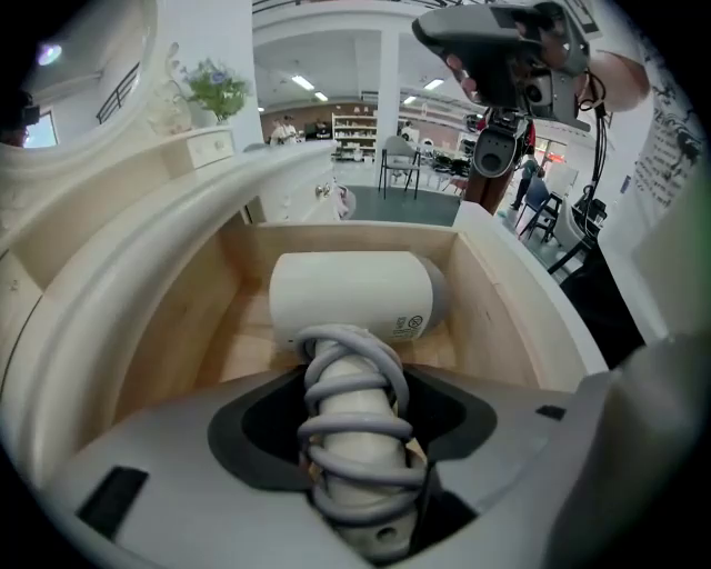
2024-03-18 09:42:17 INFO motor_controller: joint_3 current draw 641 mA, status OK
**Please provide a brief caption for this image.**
Corded white appliance in an open drawer

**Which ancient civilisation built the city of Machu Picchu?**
The Inca civilisation

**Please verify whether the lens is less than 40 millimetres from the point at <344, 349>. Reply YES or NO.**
NO

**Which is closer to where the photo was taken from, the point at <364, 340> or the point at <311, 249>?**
The point at <364, 340> is nearer.

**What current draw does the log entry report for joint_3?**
641 mA

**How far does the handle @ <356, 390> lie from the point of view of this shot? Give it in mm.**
It's roughly 67 millimetres from the lens.

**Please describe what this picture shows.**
A wide-angle view from a gripper looks into an open wooden drawer of a pale dressing table, where a white device with a coiled grey cord lies, with a large bright room in the background.

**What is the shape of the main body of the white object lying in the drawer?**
Cylindrical

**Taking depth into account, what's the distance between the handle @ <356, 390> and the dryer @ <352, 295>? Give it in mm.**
Just about 49 millimetres.

